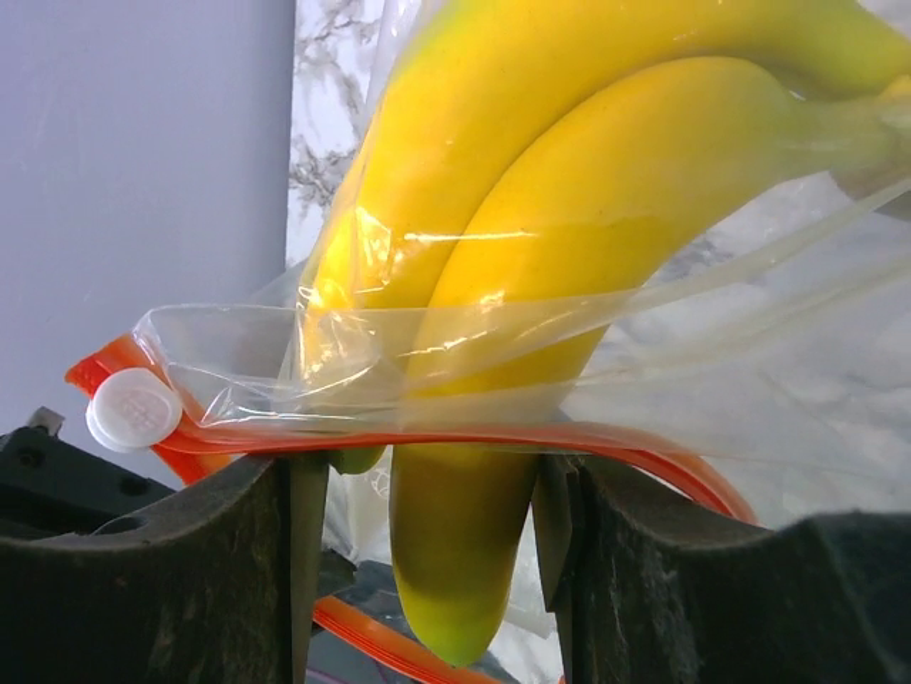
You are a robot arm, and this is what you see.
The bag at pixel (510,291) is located 59 millimeters from the end effector's fingertips.
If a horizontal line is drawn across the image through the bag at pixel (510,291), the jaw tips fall below it.
